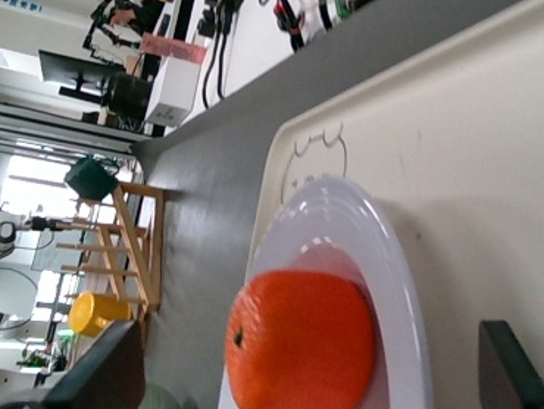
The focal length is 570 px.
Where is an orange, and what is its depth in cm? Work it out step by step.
Location: (300, 327)
Edges: (225, 348), (374, 348)
Size in pixels = 374 - 225 = 149 px
Actual size ≈ 6.6 cm
Distance from the camera = focal length × actual size / size in pixels = 570 × 6.6 / 149 = 25.2 cm
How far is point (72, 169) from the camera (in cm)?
103.6
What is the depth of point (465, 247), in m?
0.225
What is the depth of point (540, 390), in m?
0.115
